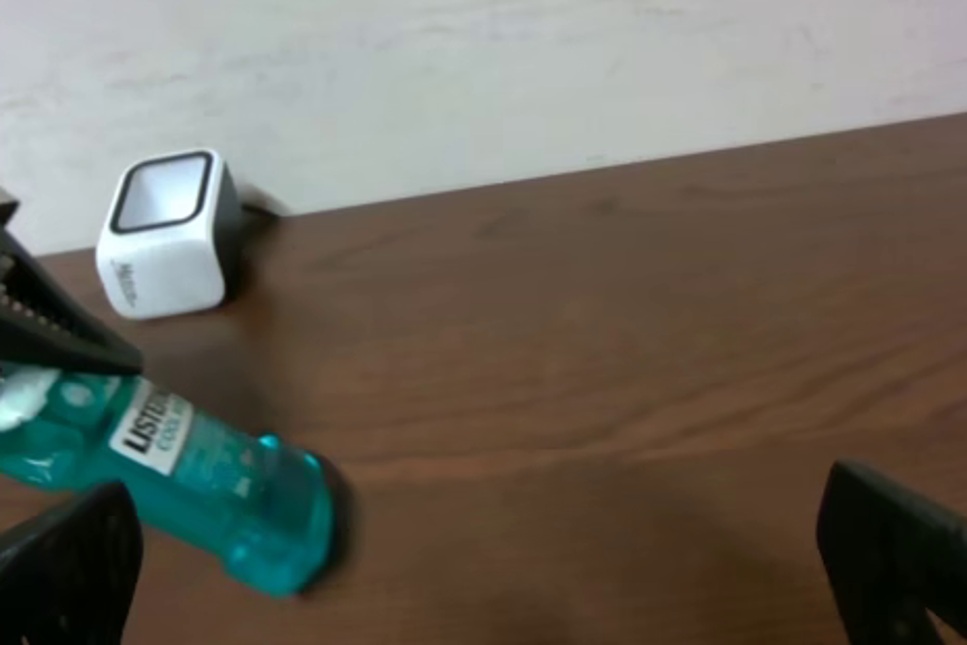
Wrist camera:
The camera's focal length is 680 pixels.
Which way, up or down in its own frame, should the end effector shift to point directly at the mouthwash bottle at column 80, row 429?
Down
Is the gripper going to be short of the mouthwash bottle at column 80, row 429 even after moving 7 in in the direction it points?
No
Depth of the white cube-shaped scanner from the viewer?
18.4 in
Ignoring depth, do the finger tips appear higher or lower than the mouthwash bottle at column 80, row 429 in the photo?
Lower
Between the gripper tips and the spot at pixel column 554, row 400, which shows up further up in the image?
The spot at pixel column 554, row 400
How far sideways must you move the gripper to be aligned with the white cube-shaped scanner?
Left 8.1 in
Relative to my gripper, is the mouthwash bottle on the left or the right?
Left
